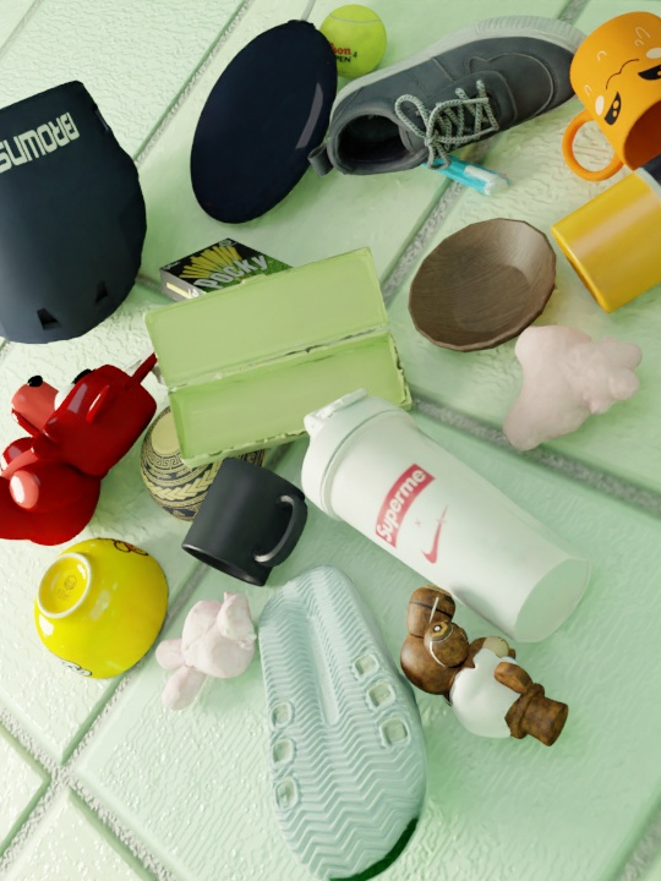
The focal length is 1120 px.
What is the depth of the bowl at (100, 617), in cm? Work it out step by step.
Edges: (100, 537), (100, 678)
Physical span parallel to the image plane ≈ 11.7 cm
Span in the image = 678 − 537 = 141 px
Distance from the camera = focal length × physical span / span in the image = 1120 × 11.7 / 141 = 92.9 cm
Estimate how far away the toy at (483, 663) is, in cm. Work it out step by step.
Edges: (407, 605), (561, 734)
Physical span parallel to the image plane ≈ 12.6 cm
Span in the image = √((561 − 407)² + (734 − 605)²) = 201 px
Distance from the camera = focal length × physical span / span in the image = 1120 × 12.6 / 201 = 70.2 cm
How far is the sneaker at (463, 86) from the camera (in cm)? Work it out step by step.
Edges: (308, 157), (583, 39)
Physical span parallel to the image plane ≈ 24.6 cm
Span in the image = √((583 − 308)² + (157 − 39)²) = 299 px
Distance from the camera = focal length × physical span / span in the image = 1120 × 24.6 / 299 = 92.1 cm
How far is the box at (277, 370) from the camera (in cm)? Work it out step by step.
Edges: (160, 377), (387, 313)
Physical span parallel to the image plane ≈ 18.6 cm
Span in the image = √((387 − 160)² + (377 − 313)²) = 236 px
Distance from the camera = focal length × physical span / span in the image = 1120 × 18.6 / 236 = 88.3 cm
